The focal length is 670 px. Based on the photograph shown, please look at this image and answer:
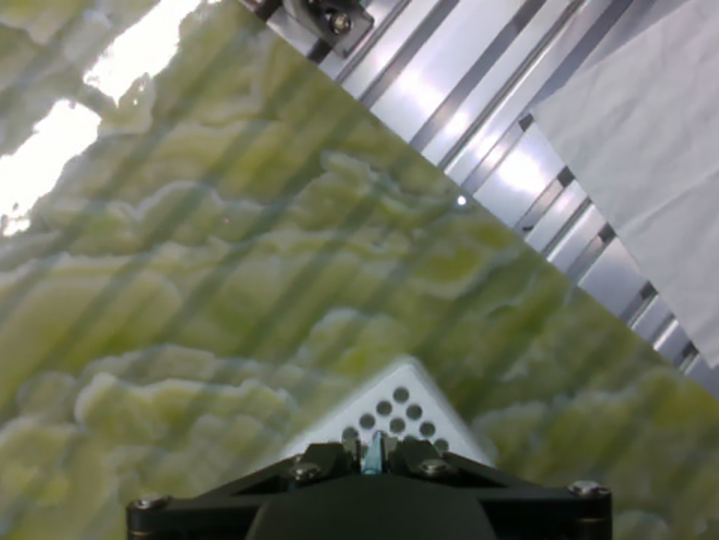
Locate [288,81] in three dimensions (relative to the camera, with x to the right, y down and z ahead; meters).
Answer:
(-0.041, -0.109, 0.394)

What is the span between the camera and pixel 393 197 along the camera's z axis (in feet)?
1.282

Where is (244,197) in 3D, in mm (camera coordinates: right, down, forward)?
(-66, -42, 391)

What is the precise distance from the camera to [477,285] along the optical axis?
388 mm

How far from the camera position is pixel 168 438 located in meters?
0.383

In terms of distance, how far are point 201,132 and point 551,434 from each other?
0.264m

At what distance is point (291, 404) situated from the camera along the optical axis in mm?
384

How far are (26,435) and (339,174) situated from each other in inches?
8.91

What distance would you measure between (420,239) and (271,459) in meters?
0.150

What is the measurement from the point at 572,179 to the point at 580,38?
0.276 feet

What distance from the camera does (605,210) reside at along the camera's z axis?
0.390 meters

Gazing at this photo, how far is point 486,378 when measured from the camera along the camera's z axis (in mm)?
385

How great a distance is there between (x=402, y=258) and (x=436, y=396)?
0.297 feet

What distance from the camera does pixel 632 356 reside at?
38.5cm

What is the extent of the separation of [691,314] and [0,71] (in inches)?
16.56

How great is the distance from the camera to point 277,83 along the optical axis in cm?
39.4

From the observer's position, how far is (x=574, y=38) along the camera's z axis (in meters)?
0.396

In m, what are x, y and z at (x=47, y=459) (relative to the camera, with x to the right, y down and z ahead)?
(-0.172, 0.105, 0.382)
